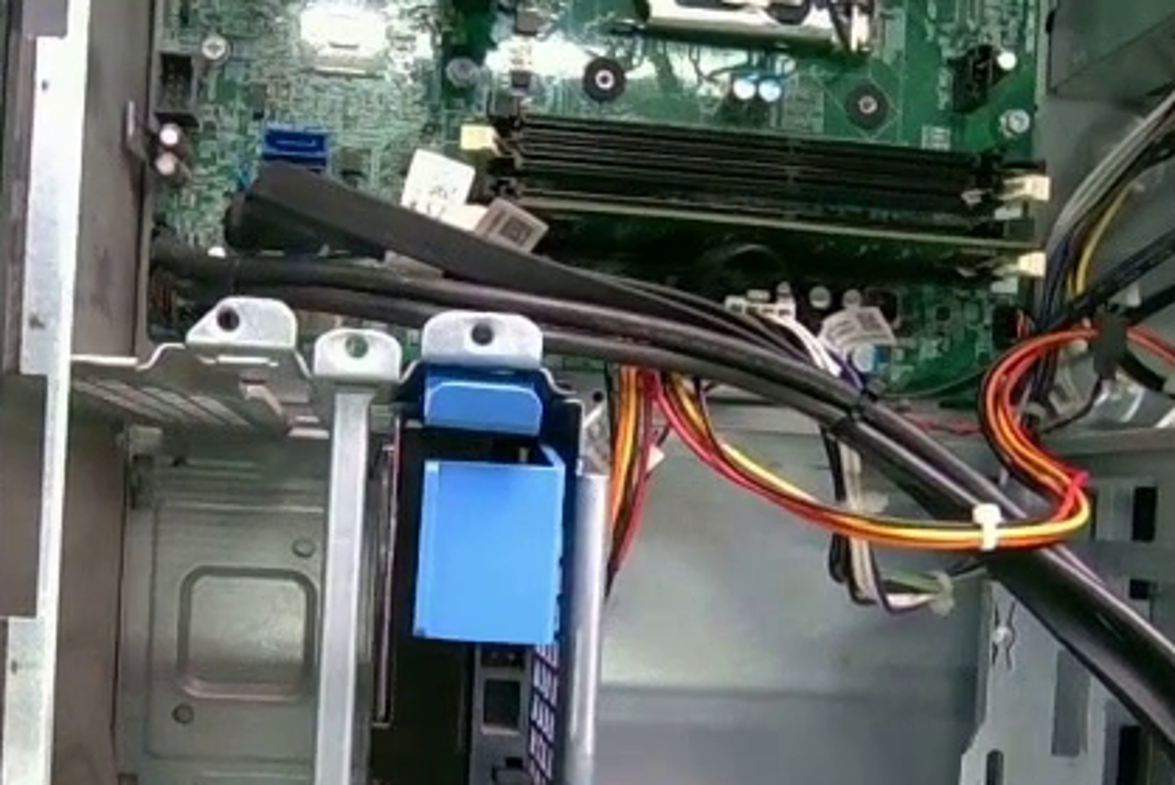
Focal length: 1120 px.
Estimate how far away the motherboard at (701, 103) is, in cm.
30.9
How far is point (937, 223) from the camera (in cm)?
30.6
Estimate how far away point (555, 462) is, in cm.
16.4
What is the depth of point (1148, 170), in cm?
31.4
